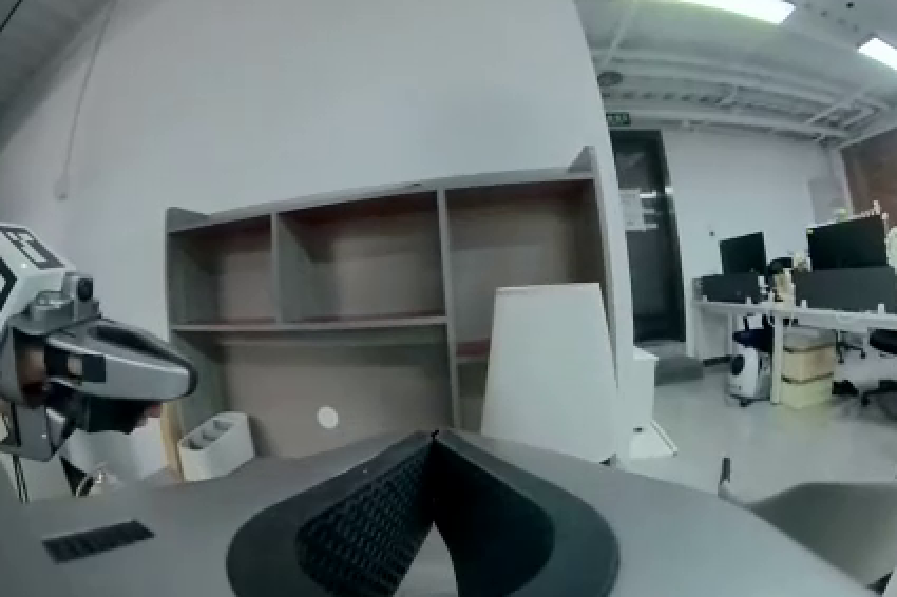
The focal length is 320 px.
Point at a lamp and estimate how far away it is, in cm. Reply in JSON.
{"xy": [558, 372], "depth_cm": 28.2}
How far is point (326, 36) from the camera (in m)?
0.683
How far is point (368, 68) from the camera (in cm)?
66.5
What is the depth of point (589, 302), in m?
0.292
